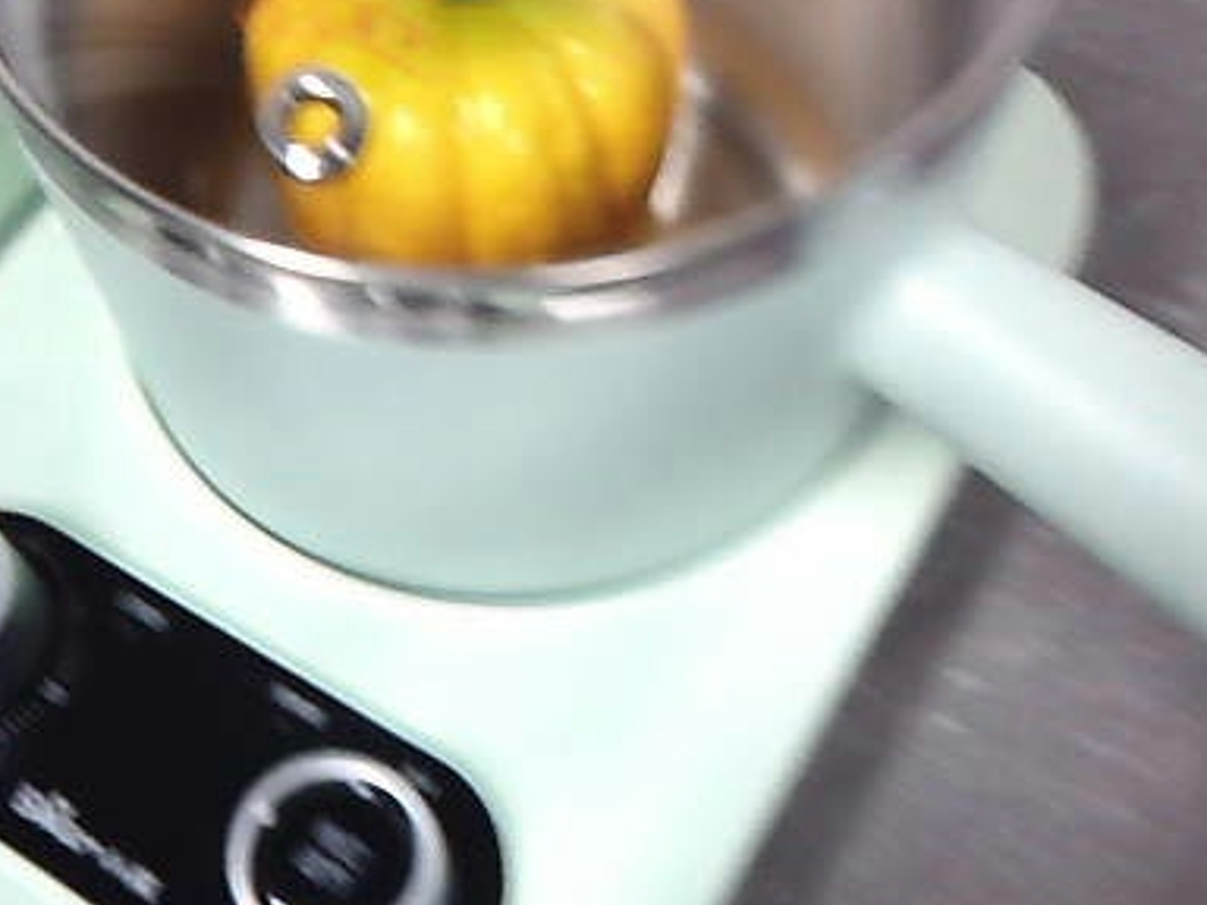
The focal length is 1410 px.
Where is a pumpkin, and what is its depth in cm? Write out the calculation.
Location: (469, 70)
Endpoints: (246, 72), (683, 72)
Size in pixels = 683 - 246 = 437 px
True size ≈ 7.4 cm
Depth = focal length × true size / size in pixels = 1410 × 7.4 / 437 = 23.9 cm
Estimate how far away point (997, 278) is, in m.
0.191
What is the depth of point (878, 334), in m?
0.198
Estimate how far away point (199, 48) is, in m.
0.264
